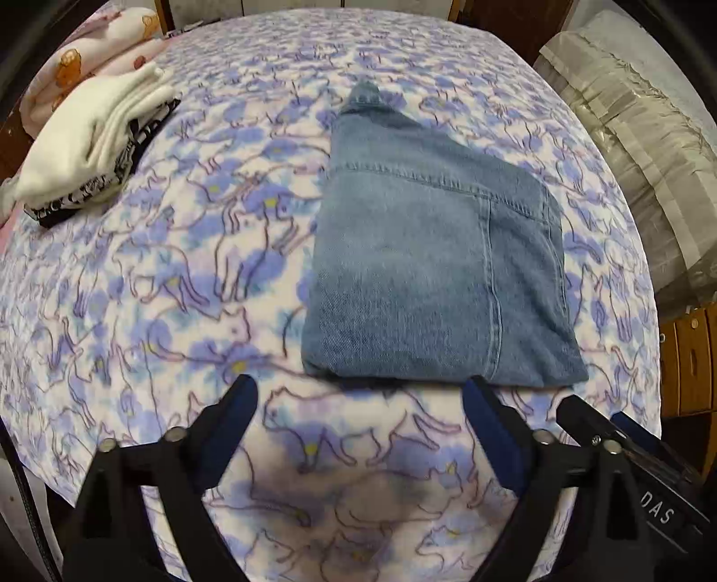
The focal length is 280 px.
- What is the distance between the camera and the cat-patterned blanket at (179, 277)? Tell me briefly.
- Its depth is about 22.0 centimetres.
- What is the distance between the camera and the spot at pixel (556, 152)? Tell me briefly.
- Its depth is about 32.3 centimetres.
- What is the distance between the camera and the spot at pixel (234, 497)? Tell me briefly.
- Its depth is about 15.9 centimetres.
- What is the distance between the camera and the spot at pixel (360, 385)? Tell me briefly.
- Its depth is about 20.0 centimetres.
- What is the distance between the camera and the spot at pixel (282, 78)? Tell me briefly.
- Its depth is about 35.3 centimetres.
